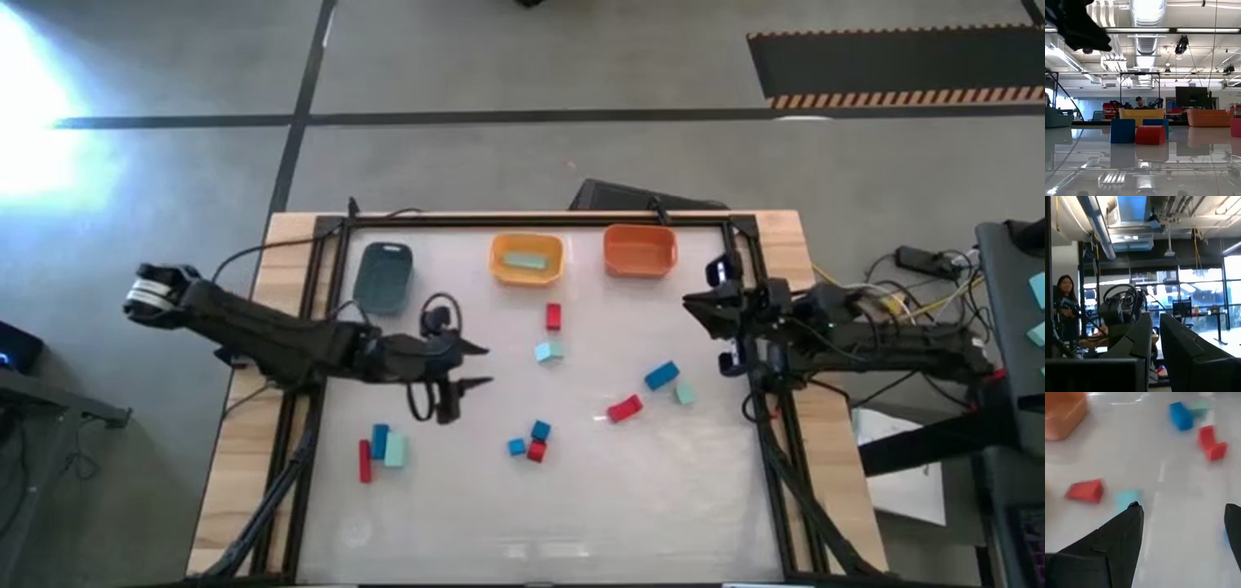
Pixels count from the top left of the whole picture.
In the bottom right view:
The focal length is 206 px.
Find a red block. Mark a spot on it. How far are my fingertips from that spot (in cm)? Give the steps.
Where the fingertips would meet: at (1185, 511), depth ≈ 11.0 cm
Red block: at (1085, 492), depth ≈ 30.5 cm
Forward = object depth − fingertip depth = 30.5 − 11.0 = 19.5 cm
Right of the fingertips ≈ -13.0 cm
Down from the fingertips ≈ 0.5 cm
Straight-line distance = √(forward² + right² + down²) = √(19.5² + (-13.0)² + 0.5²) = 23.4 cm
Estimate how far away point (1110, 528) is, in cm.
7.5
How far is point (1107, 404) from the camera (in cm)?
49.8
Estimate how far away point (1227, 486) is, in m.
0.331
